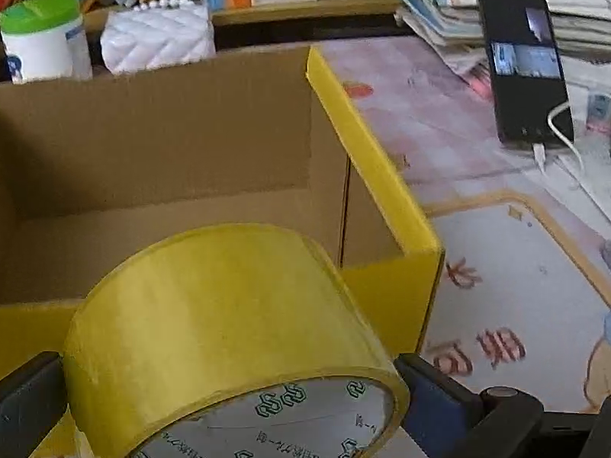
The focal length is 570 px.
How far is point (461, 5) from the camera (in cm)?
50.5
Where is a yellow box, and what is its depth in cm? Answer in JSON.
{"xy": [49, 181], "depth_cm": 41.5}
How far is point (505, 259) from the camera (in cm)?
37.0
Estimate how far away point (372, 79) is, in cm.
59.5
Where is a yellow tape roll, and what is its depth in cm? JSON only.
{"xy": [227, 377], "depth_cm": 9.8}
